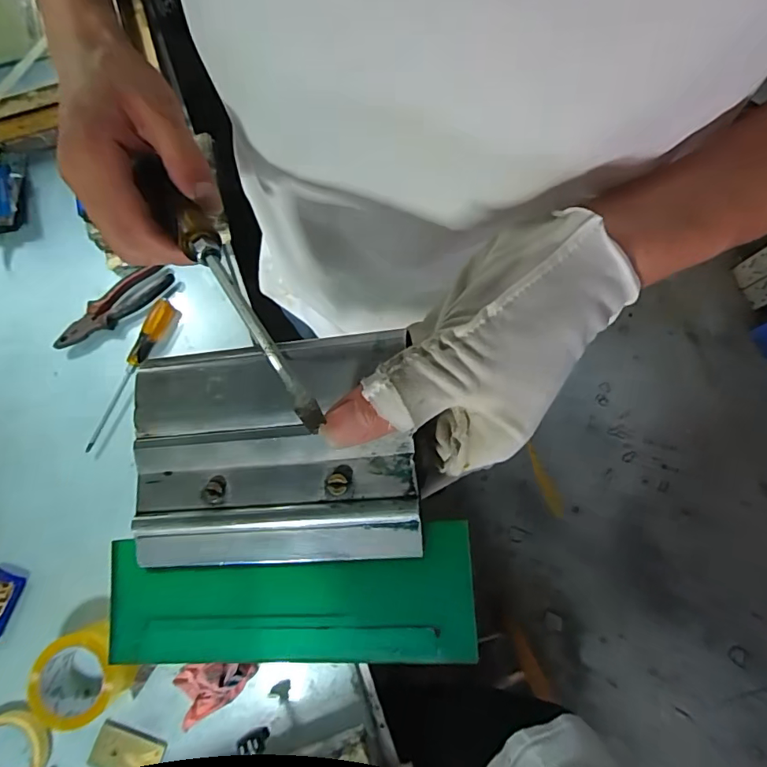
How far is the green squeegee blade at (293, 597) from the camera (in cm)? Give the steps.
Edge pixels: (110, 595), (475, 595)
Physical size across the view ≈ 14.6 cm
Apparent size = 475 - 110 = 365 px
Focal length ≈ 480 px
Depth = focal length × physical size / apparent size = 480 × 14.6 / 365 = 19.2 cm
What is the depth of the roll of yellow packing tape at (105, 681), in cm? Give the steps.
Edge pixels: (44, 725), (134, 665)
Physical size across the view ≈ 13.7 cm
Apparent size = √((134 - 44)² + (725 - 665)²) = 108 px
Depth = focal length × physical size / apparent size = 480 × 13.7 / 108 = 60.9 cm
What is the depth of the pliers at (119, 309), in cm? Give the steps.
Edge pixels: (53, 347), (169, 268)
Physical size across the view ≈ 21.1 cm
Apparent size = √((169 - 53)² + (347 - 268)²) = 140 px
Depth = focal length × physical size / apparent size = 480 × 21.1 / 140 = 72.3 cm
